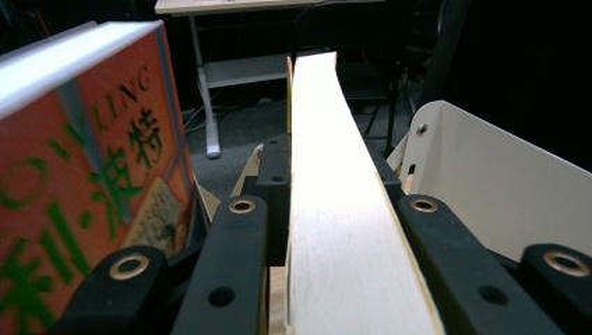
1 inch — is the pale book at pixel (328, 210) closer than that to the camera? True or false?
false
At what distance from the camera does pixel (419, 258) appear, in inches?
Around 2.5 inches.
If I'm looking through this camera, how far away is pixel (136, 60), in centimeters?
Pixel (136, 60) sits about 10.4 centimeters away.
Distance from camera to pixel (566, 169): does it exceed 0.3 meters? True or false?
false
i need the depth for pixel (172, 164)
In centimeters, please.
Maybe 13.9 centimeters.
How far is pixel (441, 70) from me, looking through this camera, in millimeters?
1198 millimeters.
